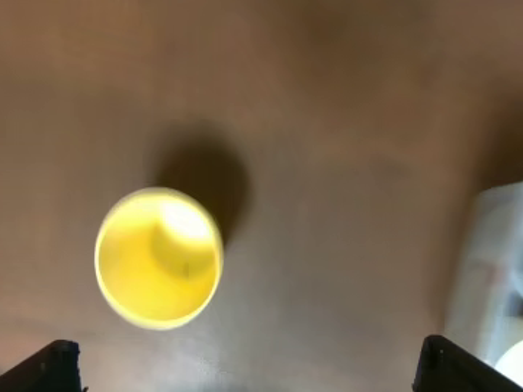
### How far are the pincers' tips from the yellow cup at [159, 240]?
about 27 centimeters

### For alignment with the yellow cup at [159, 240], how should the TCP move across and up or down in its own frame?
6 centimeters left, then 12 centimeters down

